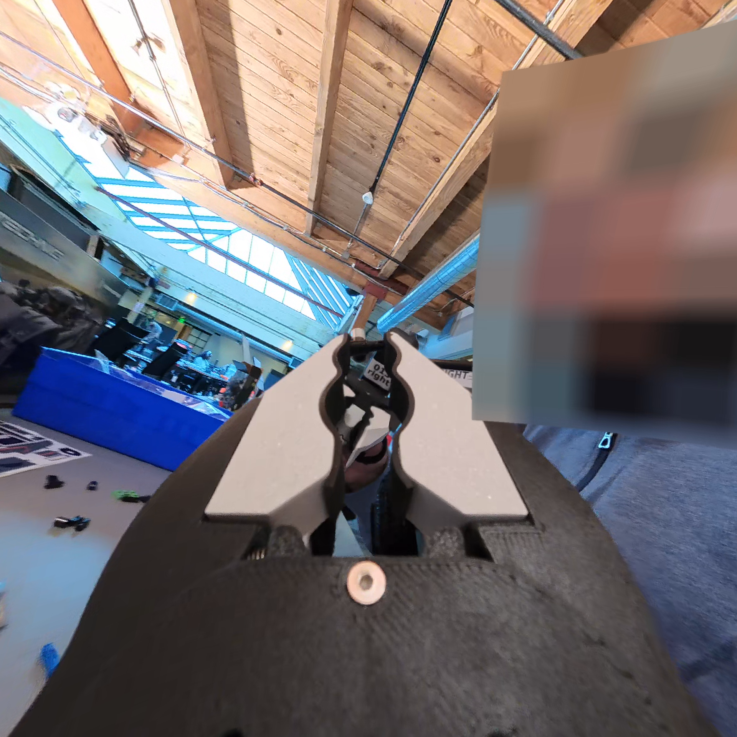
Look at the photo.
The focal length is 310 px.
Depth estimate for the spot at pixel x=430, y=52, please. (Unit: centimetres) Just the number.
212.4

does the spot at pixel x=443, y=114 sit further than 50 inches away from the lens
yes

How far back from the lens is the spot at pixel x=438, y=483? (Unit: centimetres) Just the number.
6.9

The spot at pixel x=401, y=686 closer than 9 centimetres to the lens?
yes

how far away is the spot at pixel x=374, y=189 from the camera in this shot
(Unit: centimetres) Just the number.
336.5

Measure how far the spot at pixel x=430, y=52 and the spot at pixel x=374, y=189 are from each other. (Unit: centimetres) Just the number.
131.0

